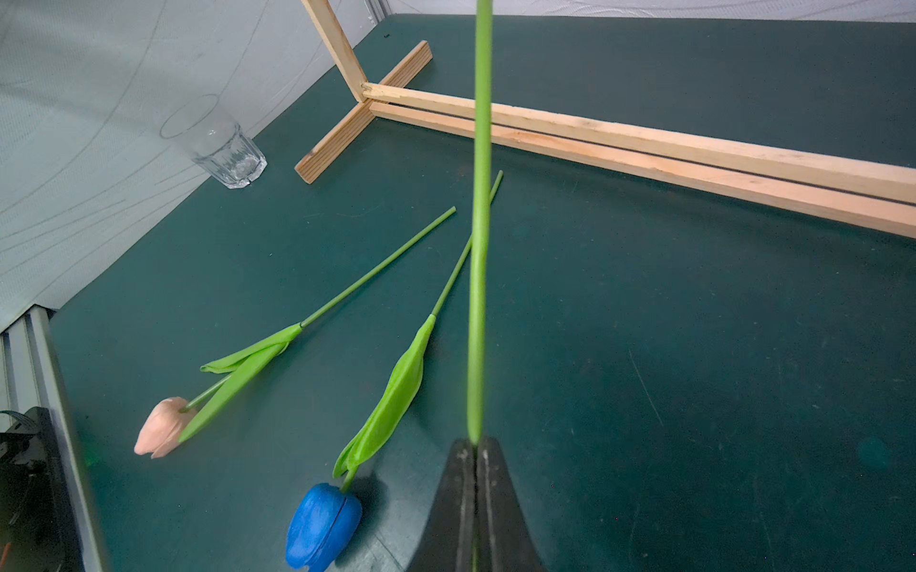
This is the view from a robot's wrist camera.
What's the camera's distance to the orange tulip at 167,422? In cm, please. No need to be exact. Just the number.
26
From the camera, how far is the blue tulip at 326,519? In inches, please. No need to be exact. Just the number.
7
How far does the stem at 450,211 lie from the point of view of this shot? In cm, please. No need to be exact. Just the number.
33
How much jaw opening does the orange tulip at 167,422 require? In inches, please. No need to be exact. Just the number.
1
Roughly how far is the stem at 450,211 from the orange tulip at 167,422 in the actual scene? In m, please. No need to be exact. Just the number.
0.29
